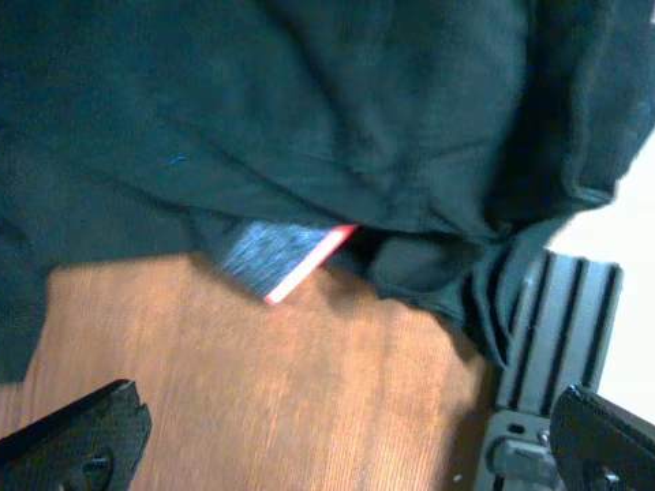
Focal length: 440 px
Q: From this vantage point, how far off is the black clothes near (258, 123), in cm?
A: 26.3
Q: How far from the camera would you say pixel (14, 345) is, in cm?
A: 32.8
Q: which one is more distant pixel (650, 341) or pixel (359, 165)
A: pixel (650, 341)
